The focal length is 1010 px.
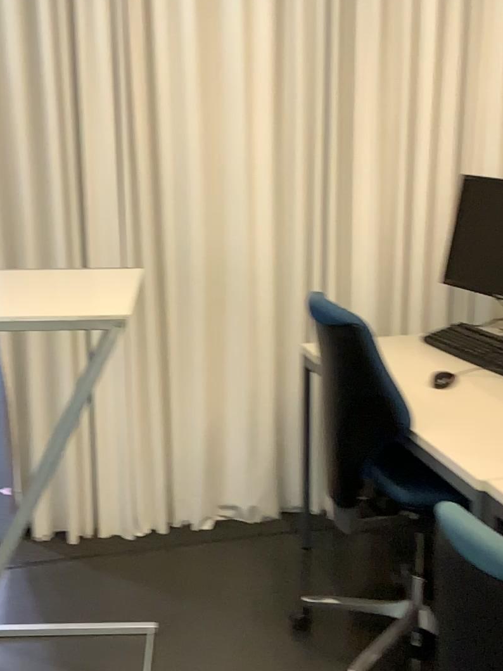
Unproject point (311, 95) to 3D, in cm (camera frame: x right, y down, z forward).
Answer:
(20, -80, 337)

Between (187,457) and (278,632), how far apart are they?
0.84 metres

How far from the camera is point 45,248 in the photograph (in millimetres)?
3354

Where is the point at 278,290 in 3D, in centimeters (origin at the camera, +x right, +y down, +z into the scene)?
(9, -16, 352)

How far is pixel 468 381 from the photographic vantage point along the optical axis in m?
2.85

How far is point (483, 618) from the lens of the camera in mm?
1547

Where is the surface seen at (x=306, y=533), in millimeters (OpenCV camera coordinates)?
(191, 683, 3503)

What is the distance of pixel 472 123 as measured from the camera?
3553mm

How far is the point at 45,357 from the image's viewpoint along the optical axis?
11.4 feet

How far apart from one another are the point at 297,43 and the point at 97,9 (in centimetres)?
66

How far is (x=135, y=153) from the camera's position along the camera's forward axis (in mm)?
3297

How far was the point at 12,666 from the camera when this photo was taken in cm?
274

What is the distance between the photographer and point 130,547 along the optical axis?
3533 millimetres

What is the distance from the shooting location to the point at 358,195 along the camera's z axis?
3.50 m

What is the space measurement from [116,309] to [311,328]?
1.87ft
